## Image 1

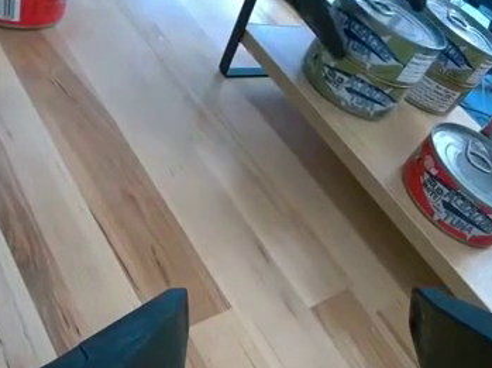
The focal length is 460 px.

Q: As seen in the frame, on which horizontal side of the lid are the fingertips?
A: Left
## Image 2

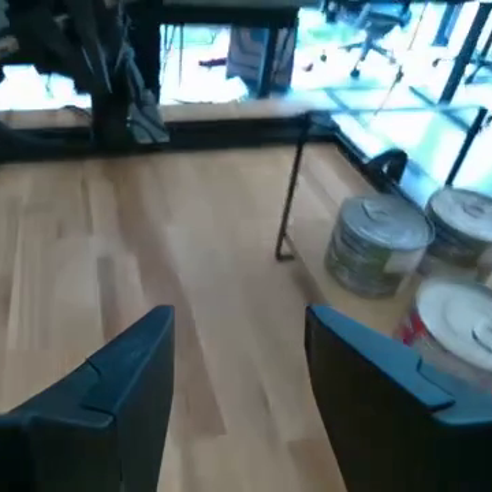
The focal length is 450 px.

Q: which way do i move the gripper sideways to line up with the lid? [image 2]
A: Right
